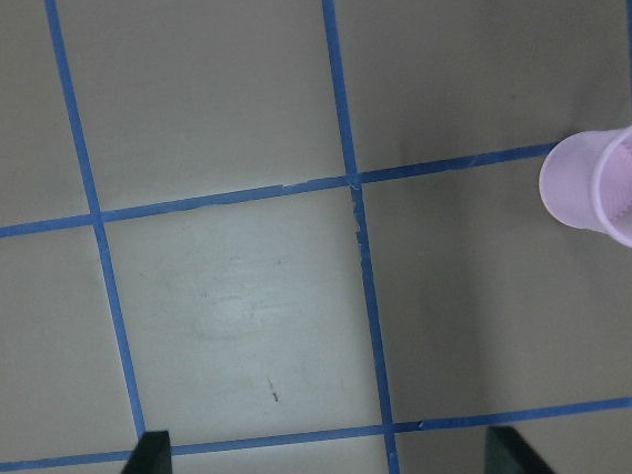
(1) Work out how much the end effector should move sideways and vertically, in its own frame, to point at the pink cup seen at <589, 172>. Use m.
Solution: 0.199 meters to the right / 0.092 meters up
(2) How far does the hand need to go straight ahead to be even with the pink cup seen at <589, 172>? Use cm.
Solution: 21.4 centimeters
